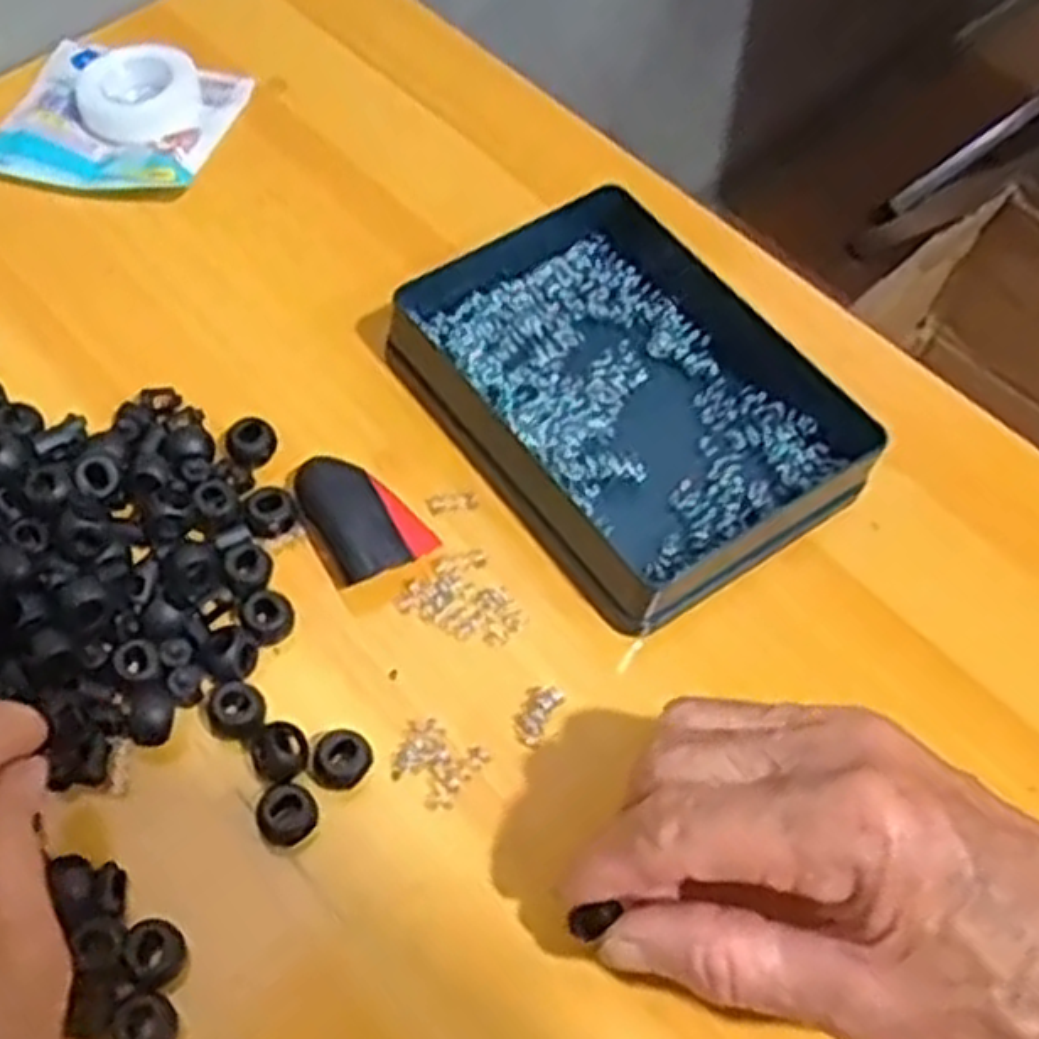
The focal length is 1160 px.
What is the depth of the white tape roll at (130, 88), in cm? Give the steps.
Edges: (74, 94), (202, 94)
Actual size ≈ 5.5 cm
Size in pixels = 202 - 74 = 128 px
Distance from the camera = focal length × actual size / size in pixels = 1160 × 5.5 / 128 = 49.8 cm
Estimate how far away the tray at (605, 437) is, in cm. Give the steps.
Edges: (501, 235), (774, 554)
Actual size ≈ 15.1 cm
Size in pixels = √((774 - 501)² + (554 - 235)²) = 420 px
Distance from the camera = focal length × actual size / size in pixels = 1160 × 15.1 / 420 = 41.7 cm
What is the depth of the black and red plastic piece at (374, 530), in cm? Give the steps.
Edges: (313, 456), (375, 577)
Actual size ≈ 4.6 cm
Size in pixels = √((375 - 313)² + (577 - 456)²) = 136 px
Distance from the camera = focal length × actual size / size in pixels = 1160 × 4.6 / 136 = 39.2 cm
